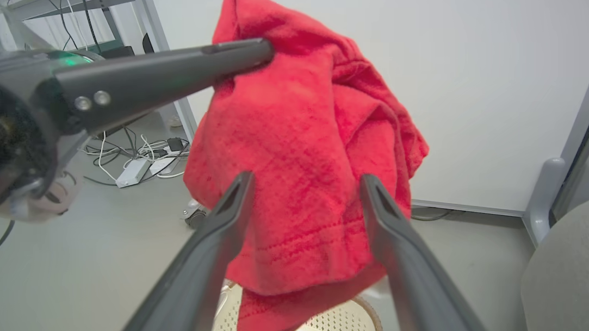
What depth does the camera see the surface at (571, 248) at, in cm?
31.8cm.
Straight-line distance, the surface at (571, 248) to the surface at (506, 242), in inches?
15.4in.
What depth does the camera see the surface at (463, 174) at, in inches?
24.8in.
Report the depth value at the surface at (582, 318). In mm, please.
264mm.
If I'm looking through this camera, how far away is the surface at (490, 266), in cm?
60.7cm.
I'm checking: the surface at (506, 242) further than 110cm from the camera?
No.
